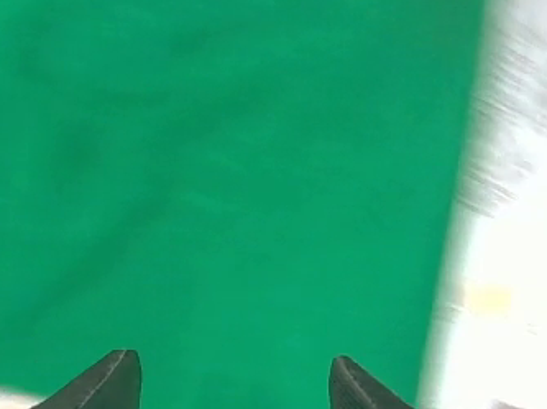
Q: Is the green t-shirt located at (x=133, y=137) inside 300 mm of the manipulator's finger tips? True or false?
A: true
